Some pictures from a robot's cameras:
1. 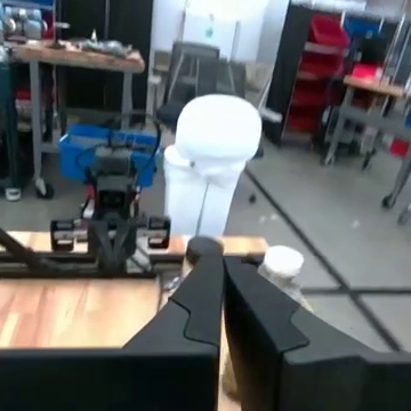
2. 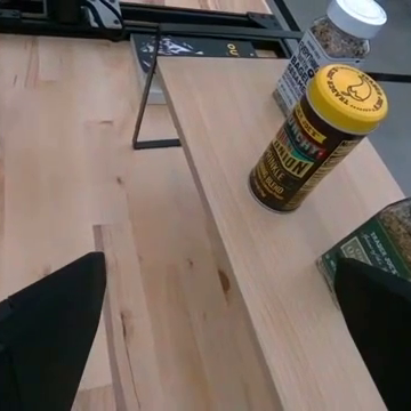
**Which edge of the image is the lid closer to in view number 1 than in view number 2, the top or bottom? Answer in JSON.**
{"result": "bottom"}

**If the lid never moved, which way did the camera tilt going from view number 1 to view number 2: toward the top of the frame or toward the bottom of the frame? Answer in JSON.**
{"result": "toward the bottom of the frame"}

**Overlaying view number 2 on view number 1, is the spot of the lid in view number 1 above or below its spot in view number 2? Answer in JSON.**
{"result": "below"}

